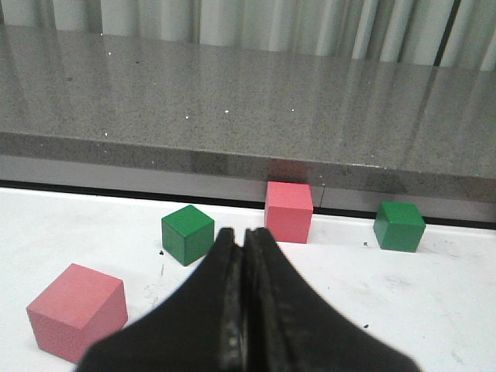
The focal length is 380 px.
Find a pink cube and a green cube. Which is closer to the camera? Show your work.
Pink cube: at (80, 309), depth ≈ 33.7 cm
Green cube: at (187, 228), depth ≈ 45.8 cm
Comparison: 33.7 < 45.8
Answer: pink cube
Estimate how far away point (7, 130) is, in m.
0.538
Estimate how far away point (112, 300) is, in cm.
35.8
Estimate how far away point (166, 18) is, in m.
1.037
